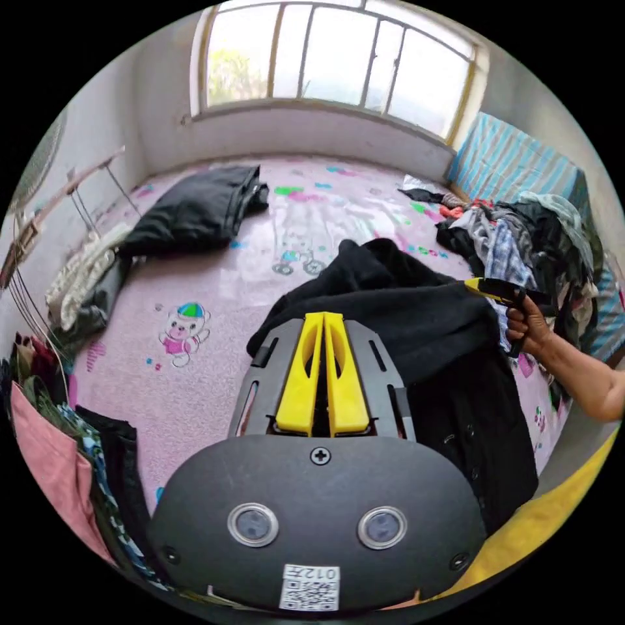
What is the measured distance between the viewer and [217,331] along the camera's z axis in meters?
0.284

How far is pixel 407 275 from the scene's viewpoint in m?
0.349

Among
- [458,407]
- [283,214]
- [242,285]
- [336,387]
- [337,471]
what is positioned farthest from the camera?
[283,214]

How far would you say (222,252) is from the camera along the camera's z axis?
0.388m

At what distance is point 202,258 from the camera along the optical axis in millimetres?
373

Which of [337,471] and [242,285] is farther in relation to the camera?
[242,285]

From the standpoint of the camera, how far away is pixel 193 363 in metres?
0.249

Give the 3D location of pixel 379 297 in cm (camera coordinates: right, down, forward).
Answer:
(9.0, -2.7, 24.6)

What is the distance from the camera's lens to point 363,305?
0.238 meters

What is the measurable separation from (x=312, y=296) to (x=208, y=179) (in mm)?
625

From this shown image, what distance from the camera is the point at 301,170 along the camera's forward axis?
791mm

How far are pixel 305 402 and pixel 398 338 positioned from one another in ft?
0.609

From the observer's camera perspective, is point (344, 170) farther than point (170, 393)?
Yes

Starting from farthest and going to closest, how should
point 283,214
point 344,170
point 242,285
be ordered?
point 344,170 > point 283,214 > point 242,285

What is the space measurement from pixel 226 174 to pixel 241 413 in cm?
79.1

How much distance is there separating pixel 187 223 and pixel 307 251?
297 millimetres

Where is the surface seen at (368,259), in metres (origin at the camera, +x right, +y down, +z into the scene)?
(0.107, -0.114, 0.344)

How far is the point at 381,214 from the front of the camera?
1.889 ft

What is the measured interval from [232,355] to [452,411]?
0.353 meters

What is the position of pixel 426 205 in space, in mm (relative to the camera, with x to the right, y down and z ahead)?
(584, -580, 741)

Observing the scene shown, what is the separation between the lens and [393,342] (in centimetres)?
21.4

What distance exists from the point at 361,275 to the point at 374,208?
453 millimetres

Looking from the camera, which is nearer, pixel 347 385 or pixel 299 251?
pixel 347 385
